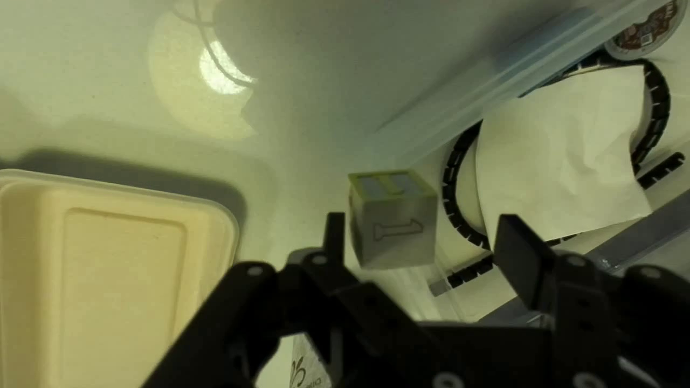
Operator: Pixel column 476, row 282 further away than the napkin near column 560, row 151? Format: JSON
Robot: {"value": true}
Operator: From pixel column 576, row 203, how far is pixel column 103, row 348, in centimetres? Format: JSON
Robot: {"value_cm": 37.9}
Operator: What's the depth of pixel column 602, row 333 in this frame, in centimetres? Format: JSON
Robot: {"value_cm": 8.4}
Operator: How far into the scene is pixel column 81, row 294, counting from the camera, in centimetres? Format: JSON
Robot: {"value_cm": 28.7}
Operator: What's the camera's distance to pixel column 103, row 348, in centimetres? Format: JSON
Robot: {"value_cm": 30.9}
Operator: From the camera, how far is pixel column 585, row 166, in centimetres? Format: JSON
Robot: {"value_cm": 29.0}
